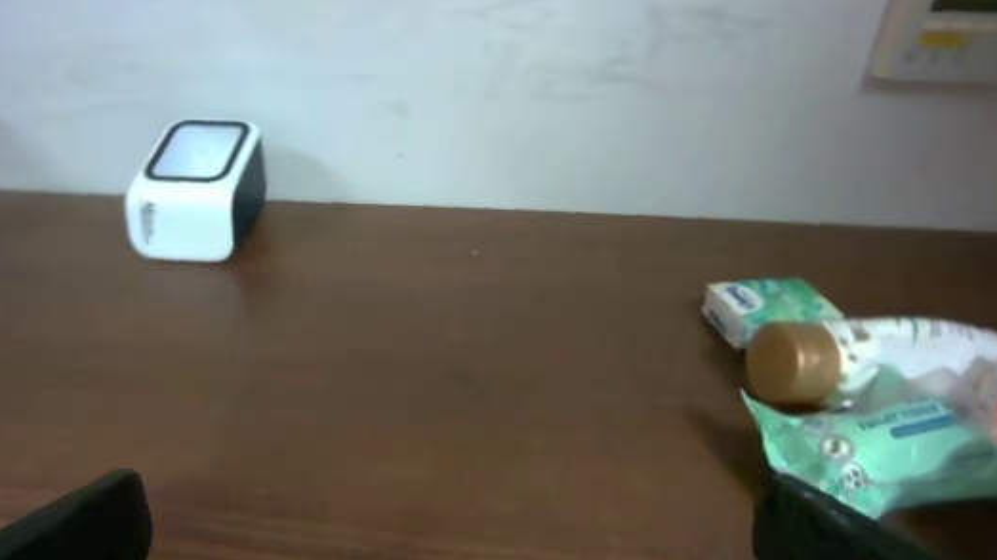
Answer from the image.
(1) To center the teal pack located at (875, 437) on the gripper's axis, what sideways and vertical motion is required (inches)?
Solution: right: 7.7in / down: 4.5in
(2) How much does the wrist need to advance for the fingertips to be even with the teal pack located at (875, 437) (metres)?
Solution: around 0.157m
